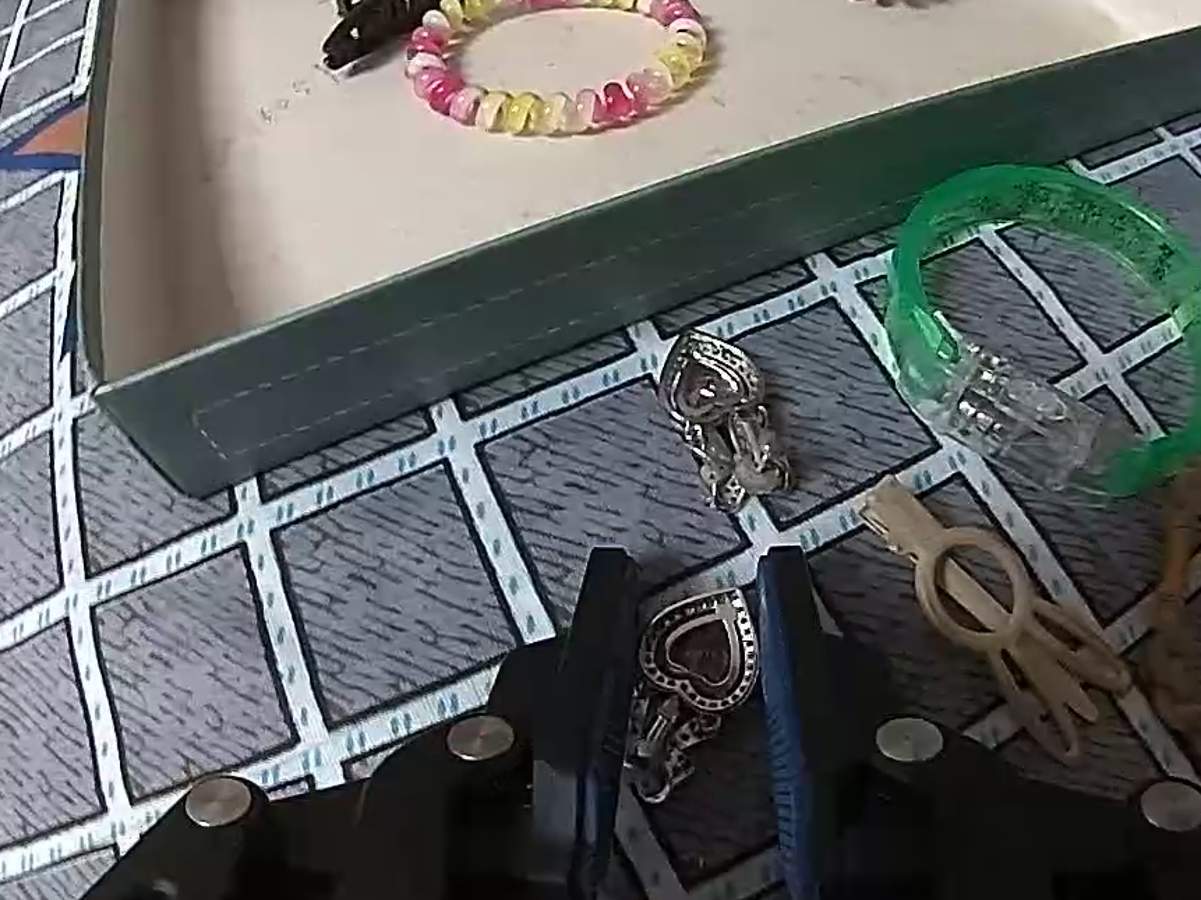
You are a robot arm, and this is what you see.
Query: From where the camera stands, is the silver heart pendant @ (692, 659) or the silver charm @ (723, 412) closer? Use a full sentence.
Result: Between the silver heart pendant @ (692, 659) and the silver charm @ (723, 412), the one closer to the camera is the silver heart pendant.
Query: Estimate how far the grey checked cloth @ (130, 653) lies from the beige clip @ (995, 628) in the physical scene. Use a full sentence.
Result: Between the beige clip @ (995, 628) and the grey checked cloth @ (130, 653), the distance is 5.7 inches.
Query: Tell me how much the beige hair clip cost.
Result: I can't tell what the clip cost from the photo.
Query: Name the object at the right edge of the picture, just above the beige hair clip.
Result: A green translucent wristband with a clear clasp
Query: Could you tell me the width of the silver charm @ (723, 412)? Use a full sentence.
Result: The width of the silver charm @ (723, 412) is 0.6 inches.
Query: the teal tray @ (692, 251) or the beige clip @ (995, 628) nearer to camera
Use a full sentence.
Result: In the comparison between the teal tray @ (692, 251) and the beige clip @ (995, 628), the closer to the camera is the beige clip.
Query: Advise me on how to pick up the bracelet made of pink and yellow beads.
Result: Grip it gently by one side of the ring and lift slowly so the beads aren't strained.
